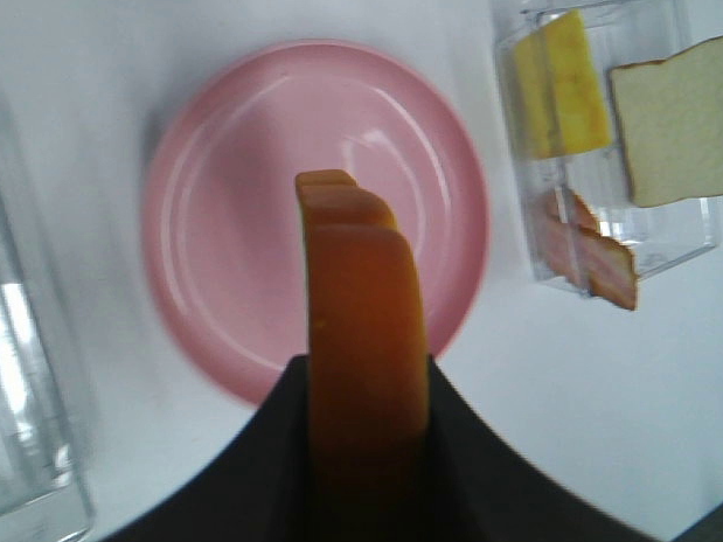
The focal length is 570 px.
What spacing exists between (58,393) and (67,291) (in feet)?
0.167

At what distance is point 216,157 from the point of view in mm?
315

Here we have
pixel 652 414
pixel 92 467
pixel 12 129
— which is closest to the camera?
pixel 12 129

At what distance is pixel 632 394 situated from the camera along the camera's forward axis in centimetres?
47.3

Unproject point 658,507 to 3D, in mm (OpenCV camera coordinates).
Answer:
(245, 195, 492)

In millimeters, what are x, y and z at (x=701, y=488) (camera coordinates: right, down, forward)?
(294, 188, 515)

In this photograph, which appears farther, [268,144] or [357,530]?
[268,144]

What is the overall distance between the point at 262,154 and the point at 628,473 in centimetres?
38.3

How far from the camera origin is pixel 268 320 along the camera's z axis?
1.096 ft

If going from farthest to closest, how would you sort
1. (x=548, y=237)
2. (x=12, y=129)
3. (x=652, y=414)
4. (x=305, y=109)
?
(x=652, y=414), (x=548, y=237), (x=305, y=109), (x=12, y=129)

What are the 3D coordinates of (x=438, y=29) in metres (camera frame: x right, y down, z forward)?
(0.051, -0.160, 0.378)

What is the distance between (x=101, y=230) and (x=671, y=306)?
0.436 metres

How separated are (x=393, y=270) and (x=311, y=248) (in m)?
0.014

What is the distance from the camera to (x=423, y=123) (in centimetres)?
35.3

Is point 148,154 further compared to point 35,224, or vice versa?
point 148,154

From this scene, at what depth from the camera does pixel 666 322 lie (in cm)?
48.4

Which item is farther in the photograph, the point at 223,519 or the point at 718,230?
the point at 718,230

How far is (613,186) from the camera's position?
44.6 cm

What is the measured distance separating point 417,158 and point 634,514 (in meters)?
0.345

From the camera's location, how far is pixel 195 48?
316mm

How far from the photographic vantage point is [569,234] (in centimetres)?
37.3

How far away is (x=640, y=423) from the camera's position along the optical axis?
18.83 inches

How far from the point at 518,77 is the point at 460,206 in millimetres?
100
